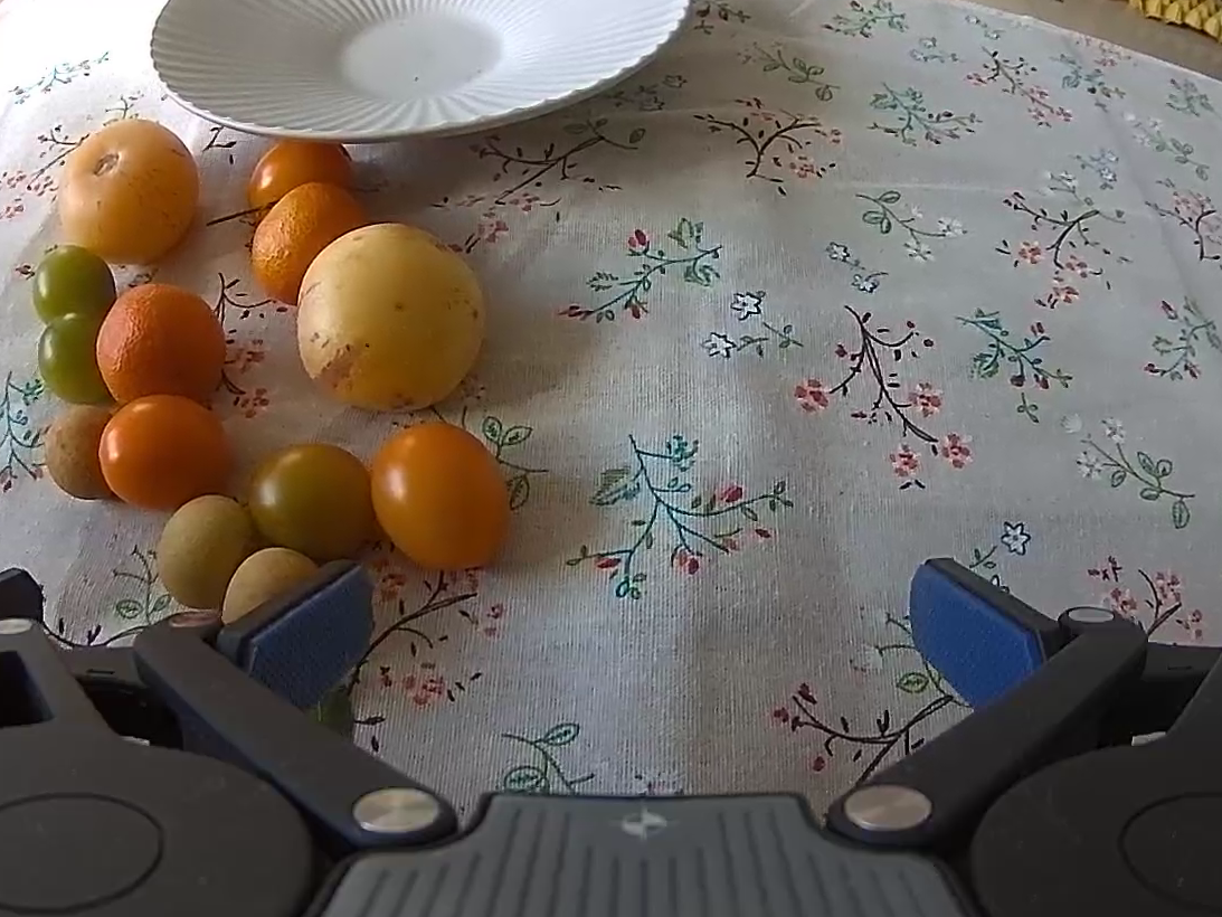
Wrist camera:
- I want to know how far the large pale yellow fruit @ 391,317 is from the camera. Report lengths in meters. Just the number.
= 0.196
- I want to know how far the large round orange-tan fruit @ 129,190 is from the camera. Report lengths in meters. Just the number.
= 0.219
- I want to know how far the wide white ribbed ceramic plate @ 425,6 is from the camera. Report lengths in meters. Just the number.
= 0.330
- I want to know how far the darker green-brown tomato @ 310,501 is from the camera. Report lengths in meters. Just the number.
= 0.180
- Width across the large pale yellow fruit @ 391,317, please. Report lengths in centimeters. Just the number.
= 4.9
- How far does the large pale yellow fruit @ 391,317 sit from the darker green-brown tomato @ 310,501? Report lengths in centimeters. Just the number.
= 4.9
